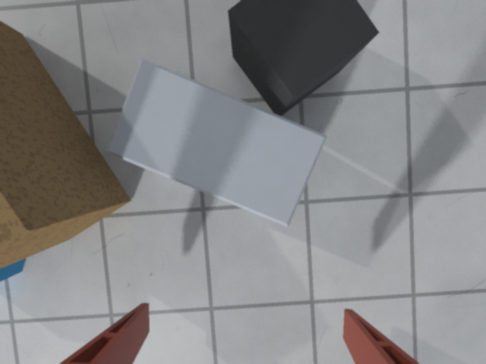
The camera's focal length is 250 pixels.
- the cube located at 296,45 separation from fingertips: 0.12 m.
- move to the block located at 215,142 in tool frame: Left by 0.01 m / up by 0.08 m / back by 0.01 m.
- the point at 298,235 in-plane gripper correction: Right by 0.03 m / up by 0.04 m.
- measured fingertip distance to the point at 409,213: 0.10 m.
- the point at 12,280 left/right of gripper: Left.
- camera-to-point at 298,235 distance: 0.14 m.
